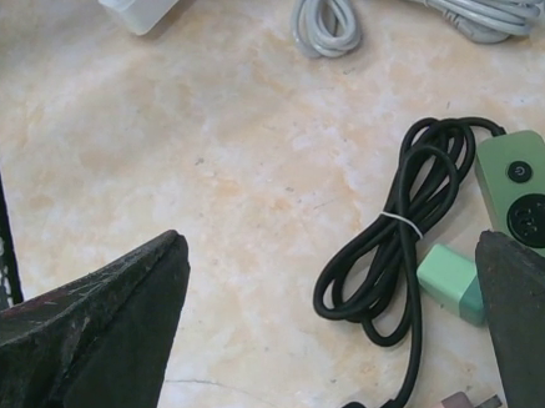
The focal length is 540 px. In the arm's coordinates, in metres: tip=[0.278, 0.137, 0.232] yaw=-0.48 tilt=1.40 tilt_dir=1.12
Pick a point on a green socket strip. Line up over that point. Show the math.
Green socket strip: at (528, 205)
Spot straight below the gripper: (394, 376)
Offset right in the picture ≈ 0.091 m
Offset up in the picture ≈ 0.095 m
Picture right, in the arm's axes = (cos(yaw), sin(yaw)) = (cos(-0.48), sin(-0.48)) = (0.887, -0.462)
Picture up, in the arm's axes = (-sin(yaw), cos(yaw)) = (0.462, 0.887)
Move = offset right * picture right + offset up * picture up = 0.091 * (0.887, -0.462) + 0.095 * (0.462, 0.887) = (0.125, 0.042) m
Goal = tip + move = (0.278, 0.137) + (0.125, 0.042) = (0.403, 0.179) m
Length of the move = sqrt(0.125^2 + 0.042^2) = 0.132 m
Lined up before moving (within 0.02 m)? 0.132 >= 0.02, so no
